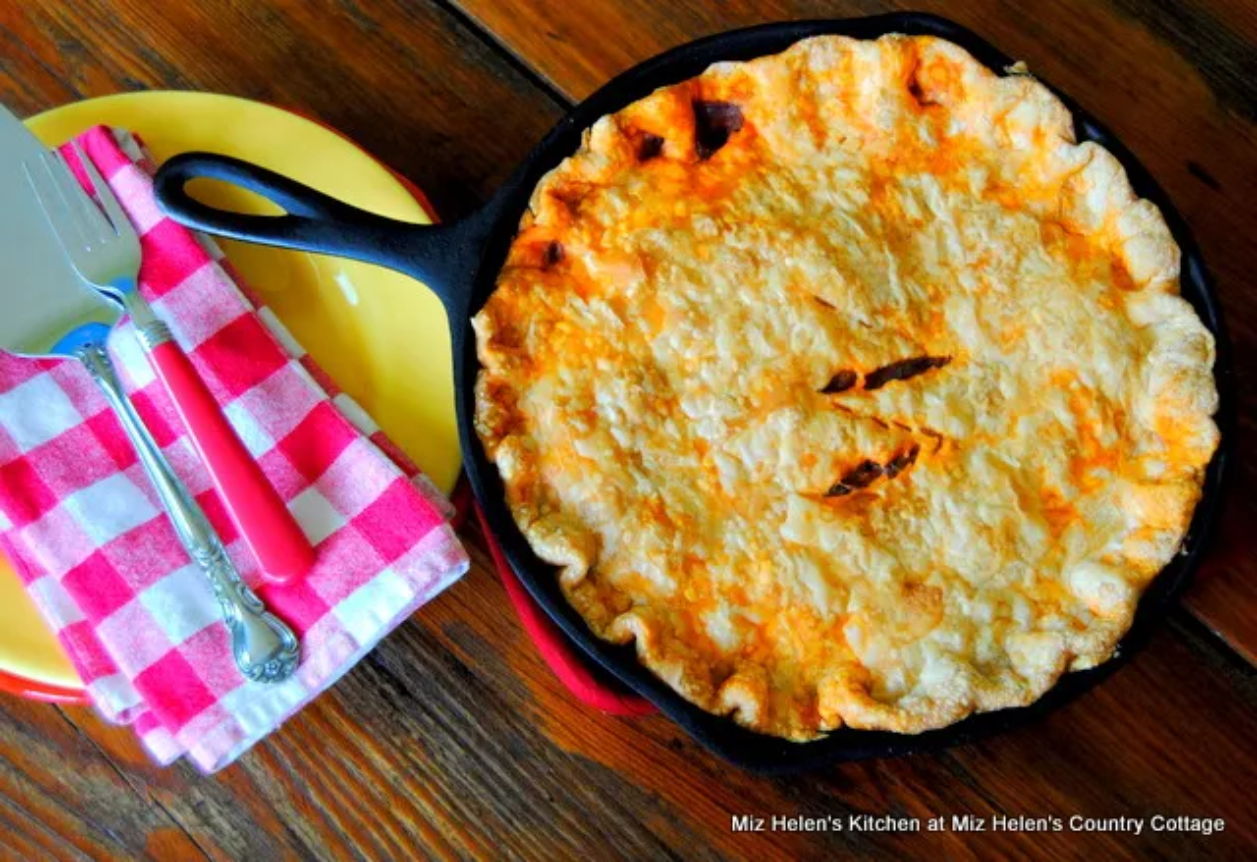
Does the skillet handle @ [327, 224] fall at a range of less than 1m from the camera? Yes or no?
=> yes
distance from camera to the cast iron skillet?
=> approx. 0.616m
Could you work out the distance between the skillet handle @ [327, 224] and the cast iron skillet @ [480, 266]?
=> approx. 0.057m
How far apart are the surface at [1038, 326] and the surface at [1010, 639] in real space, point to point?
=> approx. 0.112m
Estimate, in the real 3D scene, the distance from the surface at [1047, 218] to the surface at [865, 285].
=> approx. 0.073m
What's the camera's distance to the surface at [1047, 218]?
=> approx. 0.634m
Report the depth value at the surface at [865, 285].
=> approx. 0.625m
